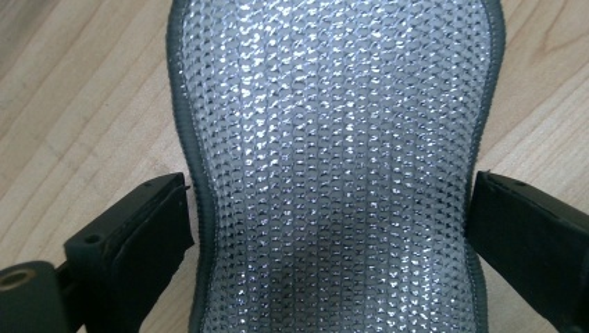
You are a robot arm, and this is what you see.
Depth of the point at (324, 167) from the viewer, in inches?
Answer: 3.1 in
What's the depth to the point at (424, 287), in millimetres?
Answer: 83 mm
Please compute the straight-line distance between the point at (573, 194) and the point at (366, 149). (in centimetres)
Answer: 8.5 cm
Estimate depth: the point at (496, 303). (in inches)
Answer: 3.9 in
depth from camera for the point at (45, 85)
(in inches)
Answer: 4.1 in
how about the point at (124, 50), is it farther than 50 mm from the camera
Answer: yes
